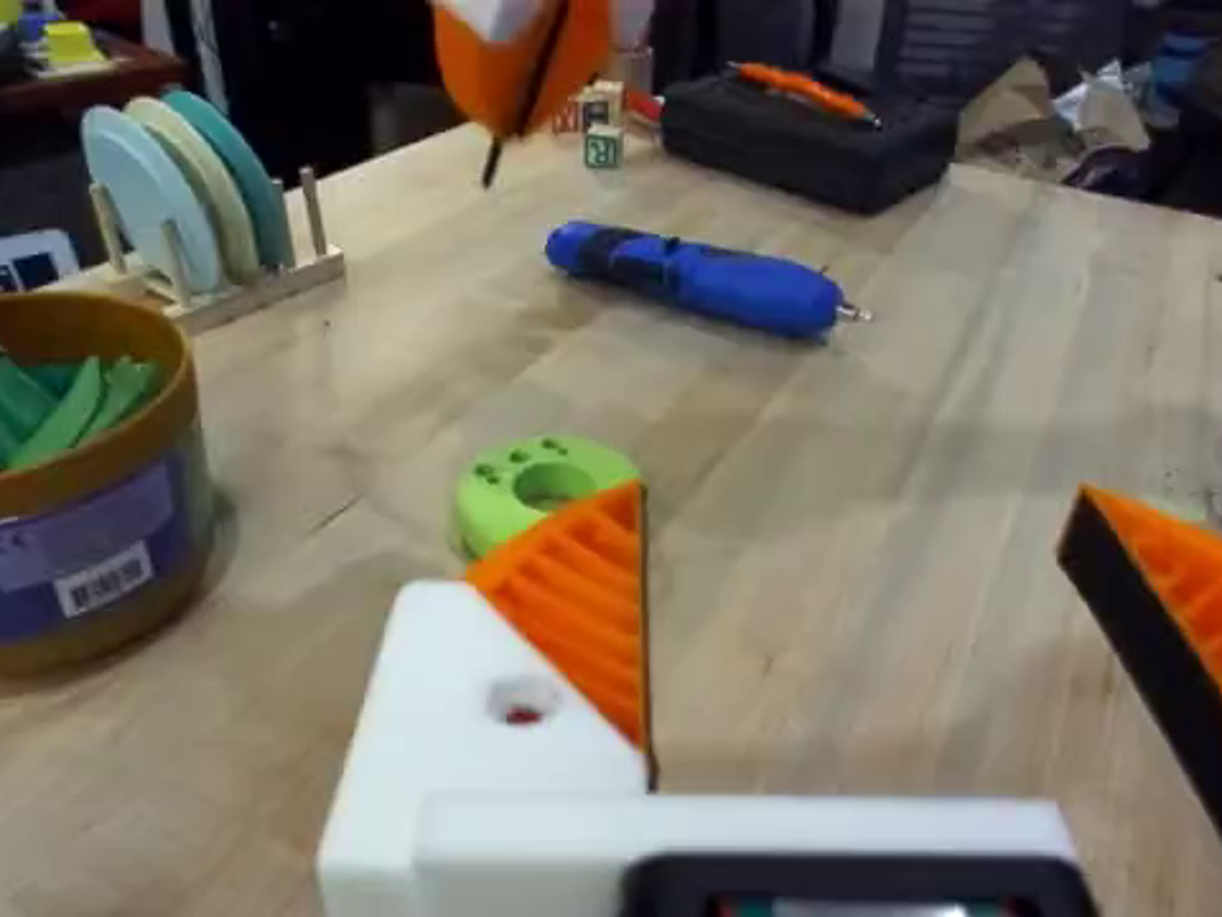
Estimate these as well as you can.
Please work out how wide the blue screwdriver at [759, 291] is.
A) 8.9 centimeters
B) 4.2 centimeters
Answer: B
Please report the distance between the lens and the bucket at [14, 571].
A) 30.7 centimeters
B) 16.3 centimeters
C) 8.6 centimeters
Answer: A
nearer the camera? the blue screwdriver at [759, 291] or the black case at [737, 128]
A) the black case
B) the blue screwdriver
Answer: B
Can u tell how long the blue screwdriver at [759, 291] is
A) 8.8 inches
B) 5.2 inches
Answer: A
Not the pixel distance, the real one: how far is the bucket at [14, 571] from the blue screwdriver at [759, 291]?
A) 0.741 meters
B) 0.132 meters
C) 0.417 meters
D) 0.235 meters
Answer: C
